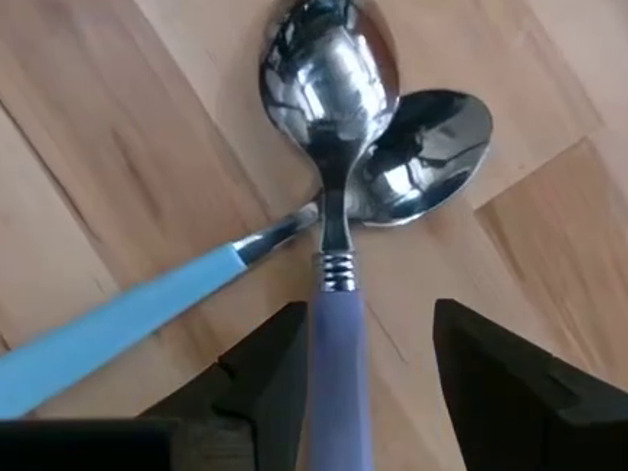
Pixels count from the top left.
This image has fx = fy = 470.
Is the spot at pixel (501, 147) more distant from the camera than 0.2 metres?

No.

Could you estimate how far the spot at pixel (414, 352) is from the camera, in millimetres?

125 millimetres.

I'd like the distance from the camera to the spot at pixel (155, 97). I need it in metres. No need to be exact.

0.12 metres.

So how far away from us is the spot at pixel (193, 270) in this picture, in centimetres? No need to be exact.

12 centimetres.

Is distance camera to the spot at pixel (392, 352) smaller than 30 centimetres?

Yes.

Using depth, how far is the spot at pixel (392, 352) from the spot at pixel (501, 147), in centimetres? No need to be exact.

6 centimetres.

